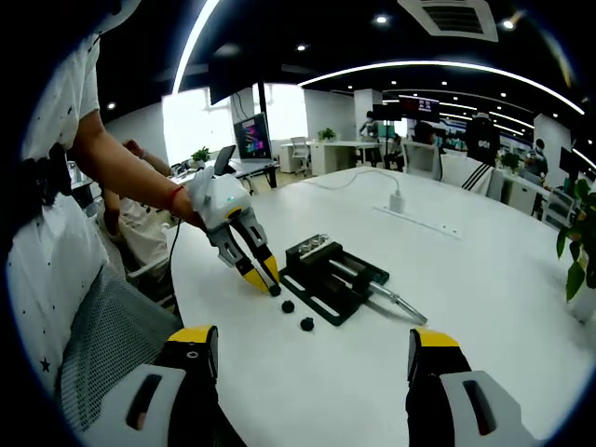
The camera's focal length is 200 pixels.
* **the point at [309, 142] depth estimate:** 412.6 cm
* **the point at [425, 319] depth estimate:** 22.1 cm
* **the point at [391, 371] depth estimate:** 17.6 cm
